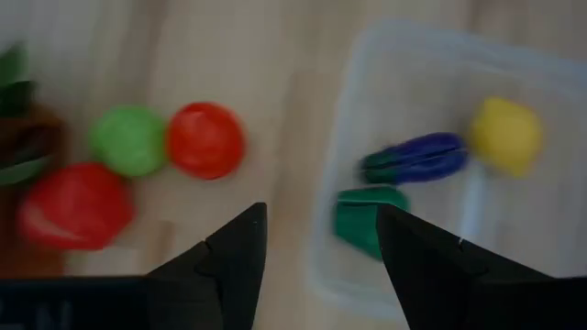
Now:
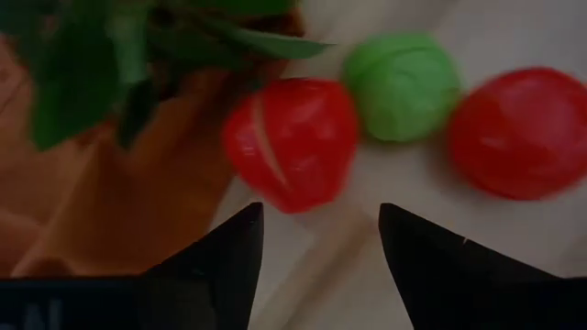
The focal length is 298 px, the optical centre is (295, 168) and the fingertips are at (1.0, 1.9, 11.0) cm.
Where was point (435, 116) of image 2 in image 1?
[155, 152]
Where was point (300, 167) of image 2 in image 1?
[83, 224]
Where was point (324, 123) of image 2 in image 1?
[84, 191]
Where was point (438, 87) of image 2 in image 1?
[146, 136]
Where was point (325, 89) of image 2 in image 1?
[74, 171]
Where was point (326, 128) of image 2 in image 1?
[87, 194]
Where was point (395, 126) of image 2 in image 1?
[136, 168]
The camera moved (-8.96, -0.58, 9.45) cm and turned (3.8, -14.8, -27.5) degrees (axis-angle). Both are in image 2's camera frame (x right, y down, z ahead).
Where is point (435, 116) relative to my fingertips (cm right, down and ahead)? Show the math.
Match in image 1: (155, 152)
Lens distortion: small
Without the rotation = (155, 152) rotated by (-3.8, 14.8, 27.5) degrees = (255, 131)
Parallax in x = 255 - 435 = -180 px
Pixels from centre = 255 - 295 = -40 px
Depth = (focal length × move right - pixels from centre × move ahead) / parallax = (298 × (-8.96) - (-40) × 9.45) / (-180) = (-2670.08 - (-378)) / (-180) = -2292.08 / (-180) = 12.7 cm
Right of the camera = (x - centre x) × depth / focal length = (435 - 295) × 12.7 / 298 = 6.0 cm
Down from the camera = (y - centre y) × depth / focal length = (116 - 168) × 12.7 / 298 = -2.2 cm
From the fingertips = (right, down, depth) - fingertips = (6.0, -2.2, 12.7) - (1.0, 1.9, 11.0) = (5.0, -4.1, 1.7) cm
Between the fingers? no
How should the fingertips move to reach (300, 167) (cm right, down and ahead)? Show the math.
Match in image 1: (83, 224)
Lens distortion: small
Without the rotation = (83, 224) rotated by (-3.8, 14.8, 27.5) degrees = (174, 161)
Parallax in x = 174 - 300 = -126 px
Pixels from centre = 174 - 295 = -121 px
Depth = (focal length × move right - pixels from centre × move ahead) / parallax = (298 × (-8.96) - (-121) × 9.45) / (-126) = (-2670.08 - (-1143.45)) / (-126) = -1526.63 / (-126) = 12.1 cm
Right of the camera = (x - centre x) × depth / focal length = (300 - 295) × 12.1 / 298 = 0.2 cm
Down from the camera = (y - centre y) × depth / focal length = (167 - 168) × 12.1 / 298 = 0.0 cm
From the fingertips = (right, down, depth) - fingertips = (0.2, 0.0, 12.1) - (1.0, 1.9, 11.0) = (-0.8, -1.9, 1.1) cm
Between the fingers? no
